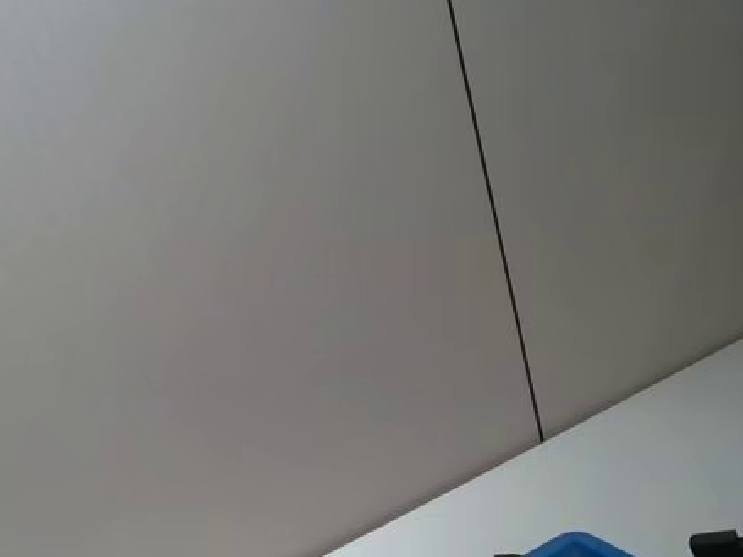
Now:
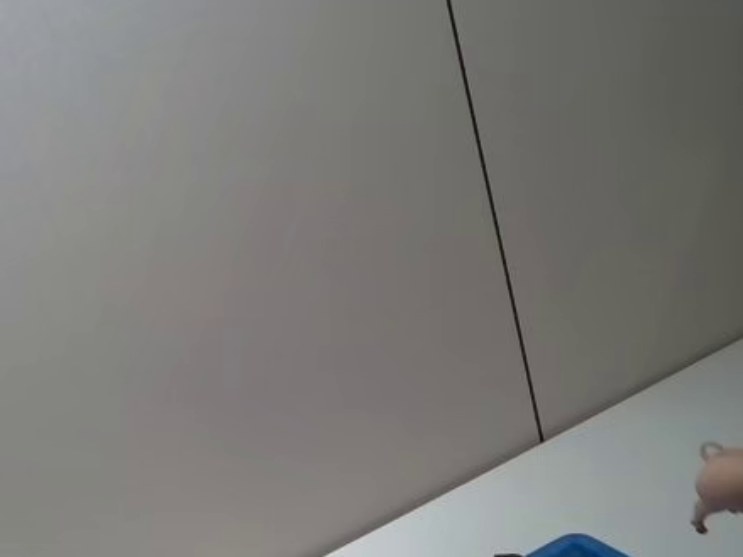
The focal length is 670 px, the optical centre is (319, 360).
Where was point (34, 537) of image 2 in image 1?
[34, 536]
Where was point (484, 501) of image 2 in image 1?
[485, 501]
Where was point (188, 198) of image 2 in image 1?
[189, 197]
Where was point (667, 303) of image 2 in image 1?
[667, 303]
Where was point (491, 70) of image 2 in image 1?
[491, 69]
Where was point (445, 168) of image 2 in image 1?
[446, 167]
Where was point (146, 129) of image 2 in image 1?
[146, 128]
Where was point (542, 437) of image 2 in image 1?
[542, 437]
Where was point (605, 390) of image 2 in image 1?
[605, 389]
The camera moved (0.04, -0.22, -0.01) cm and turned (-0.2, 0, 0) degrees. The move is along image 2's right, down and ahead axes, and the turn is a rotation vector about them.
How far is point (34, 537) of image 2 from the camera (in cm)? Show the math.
Same point in image 1: (34, 536)
Lens distortion: small
Corrected for the turn = (34, 536) rotated by (0.2, 0, 0) degrees = (34, 534)
Shift in y = 534 - 537 = -3 px, too small to triangulate
Depth ≈ 50.5 cm
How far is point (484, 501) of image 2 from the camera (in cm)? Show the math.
Same point in image 1: (485, 501)
Lens distortion: small
Corrected for the turn = (485, 501) rotated by (0.2, 0, 0) degrees = (485, 499)
Shift in y = 499 - 501 = -2 px, too small to triangulate
Depth ≈ 61.0 cm
